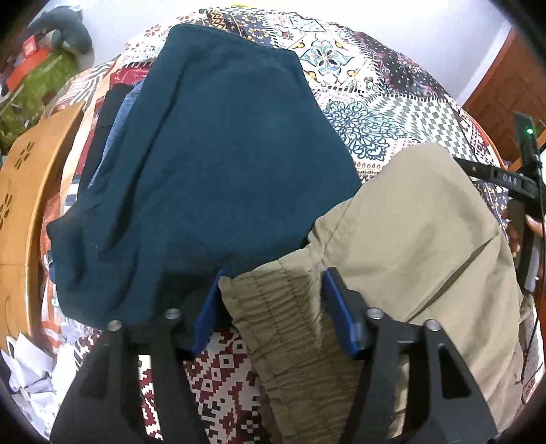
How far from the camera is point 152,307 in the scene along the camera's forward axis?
11.0 centimetres

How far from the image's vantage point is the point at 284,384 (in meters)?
0.08

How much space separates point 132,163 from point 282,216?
4.51 inches

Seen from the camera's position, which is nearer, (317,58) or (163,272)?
(163,272)

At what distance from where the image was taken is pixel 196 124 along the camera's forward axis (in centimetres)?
14.7

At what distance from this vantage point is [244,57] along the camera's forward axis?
0.18 m

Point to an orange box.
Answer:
(32, 65)

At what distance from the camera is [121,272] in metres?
0.10

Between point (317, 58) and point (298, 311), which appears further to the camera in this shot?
point (317, 58)

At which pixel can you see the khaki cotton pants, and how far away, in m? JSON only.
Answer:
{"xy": [409, 239], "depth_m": 0.103}

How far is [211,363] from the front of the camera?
11.4 cm

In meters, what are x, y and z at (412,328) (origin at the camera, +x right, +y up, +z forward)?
(0.057, -0.045, 0.065)

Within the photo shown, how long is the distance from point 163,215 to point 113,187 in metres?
0.04

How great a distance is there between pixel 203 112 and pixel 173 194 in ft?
0.25

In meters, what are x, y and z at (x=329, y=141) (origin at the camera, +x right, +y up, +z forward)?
(0.050, 0.071, 0.178)

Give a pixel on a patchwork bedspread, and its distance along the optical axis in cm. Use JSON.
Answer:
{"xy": [371, 113], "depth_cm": 21.4}

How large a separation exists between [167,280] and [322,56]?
1.391 ft

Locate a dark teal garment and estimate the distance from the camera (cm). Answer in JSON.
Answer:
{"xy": [218, 164], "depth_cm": 14.2}

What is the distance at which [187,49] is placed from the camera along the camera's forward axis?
0.498 feet

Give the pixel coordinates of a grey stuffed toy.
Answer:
(65,27)

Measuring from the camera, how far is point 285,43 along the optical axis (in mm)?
290

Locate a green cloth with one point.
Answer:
[41,92]

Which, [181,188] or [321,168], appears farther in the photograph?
[321,168]
